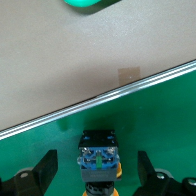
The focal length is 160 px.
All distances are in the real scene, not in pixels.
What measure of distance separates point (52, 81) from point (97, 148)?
0.126m

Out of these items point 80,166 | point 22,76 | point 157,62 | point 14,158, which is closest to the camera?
point 80,166

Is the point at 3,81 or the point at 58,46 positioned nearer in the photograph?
the point at 58,46

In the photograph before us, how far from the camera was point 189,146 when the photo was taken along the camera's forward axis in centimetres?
15.3

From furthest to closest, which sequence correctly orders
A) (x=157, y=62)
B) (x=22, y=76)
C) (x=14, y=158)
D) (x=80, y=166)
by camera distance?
(x=22, y=76), (x=157, y=62), (x=14, y=158), (x=80, y=166)

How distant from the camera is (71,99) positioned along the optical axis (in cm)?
22.6

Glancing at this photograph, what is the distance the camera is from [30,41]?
208mm

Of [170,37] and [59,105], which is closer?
[170,37]

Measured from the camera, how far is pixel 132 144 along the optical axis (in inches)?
6.24

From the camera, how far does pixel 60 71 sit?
21.6 centimetres

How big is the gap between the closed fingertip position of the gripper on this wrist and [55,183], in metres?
0.064

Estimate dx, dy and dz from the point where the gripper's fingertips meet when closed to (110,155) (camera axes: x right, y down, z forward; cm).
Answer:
(1.0, -1.2, -3.2)

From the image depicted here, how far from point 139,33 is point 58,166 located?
18.3cm

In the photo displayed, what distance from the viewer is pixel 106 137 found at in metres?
0.144

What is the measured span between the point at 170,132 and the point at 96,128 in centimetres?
7.3

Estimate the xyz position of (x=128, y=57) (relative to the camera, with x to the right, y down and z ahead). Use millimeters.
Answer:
(39, -52, 202)

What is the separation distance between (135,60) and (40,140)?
14.6 cm

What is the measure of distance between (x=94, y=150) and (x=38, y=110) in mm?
135

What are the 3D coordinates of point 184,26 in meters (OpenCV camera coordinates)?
(0.105, -0.088, 0.185)

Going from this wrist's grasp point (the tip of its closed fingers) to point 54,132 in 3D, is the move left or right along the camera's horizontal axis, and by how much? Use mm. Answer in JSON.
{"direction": "left", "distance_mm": 45}

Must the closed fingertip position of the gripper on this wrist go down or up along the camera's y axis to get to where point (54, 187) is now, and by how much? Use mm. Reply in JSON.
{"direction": "down", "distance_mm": 42}

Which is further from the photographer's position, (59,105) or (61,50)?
(59,105)

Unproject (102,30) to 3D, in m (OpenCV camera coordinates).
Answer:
(0.005, -0.084, 0.196)

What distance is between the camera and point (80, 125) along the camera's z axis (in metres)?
0.158

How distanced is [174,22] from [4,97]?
0.818ft

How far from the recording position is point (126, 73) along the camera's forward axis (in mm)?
208

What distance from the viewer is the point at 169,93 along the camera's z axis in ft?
0.461
